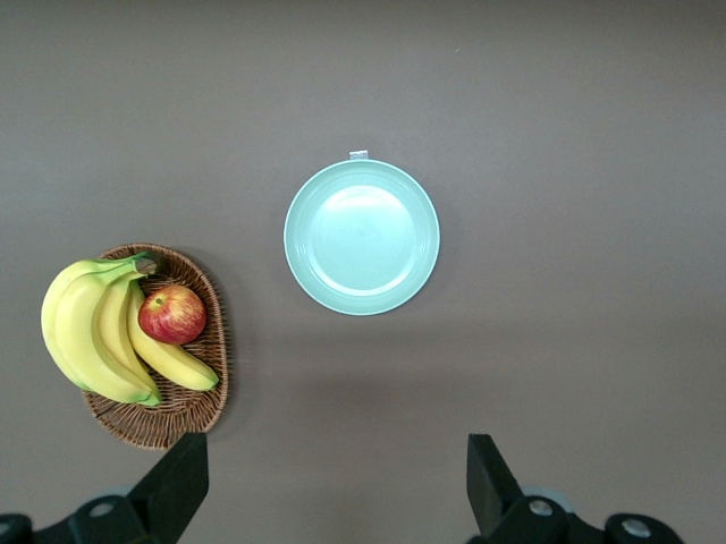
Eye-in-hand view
If the camera had to face away from the apple, which way would it rotate, right or left? Return JSON.
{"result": "right"}
Going to the apple and then back again, does the gripper move leftward first, in the camera's view? Return JSON.
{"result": "yes"}
